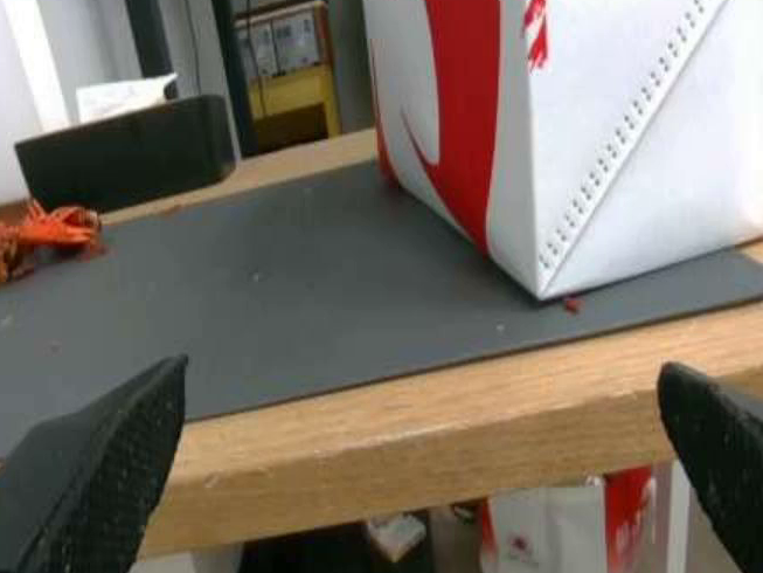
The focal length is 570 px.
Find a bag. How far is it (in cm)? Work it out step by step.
Position in the image: (559, 547)
Opposite edges: (481, 542), (634, 571)
Size in pixels = sqrt((634 - 481)^2 + (571 - 542)^2) = 156 px
Real size ≈ 25.6 cm
Depth = focal length * real size / size in pixels = 570 * 25.6 / 156 = 93.5 cm
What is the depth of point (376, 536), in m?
1.213
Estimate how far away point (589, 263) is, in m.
0.220
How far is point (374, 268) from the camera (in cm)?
30.7
